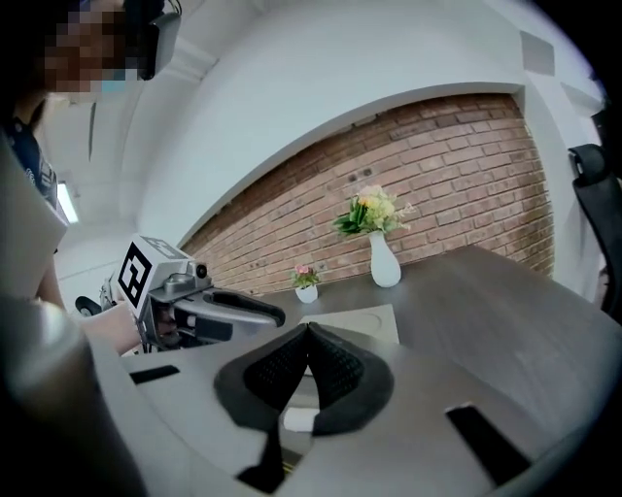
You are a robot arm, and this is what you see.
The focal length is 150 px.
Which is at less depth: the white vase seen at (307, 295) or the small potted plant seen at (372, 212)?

The small potted plant

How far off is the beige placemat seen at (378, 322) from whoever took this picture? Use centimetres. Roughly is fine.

Around 27 cm

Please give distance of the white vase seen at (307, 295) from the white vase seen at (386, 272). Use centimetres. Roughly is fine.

Around 32 cm

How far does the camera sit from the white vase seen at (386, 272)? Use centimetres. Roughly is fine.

Around 47 cm

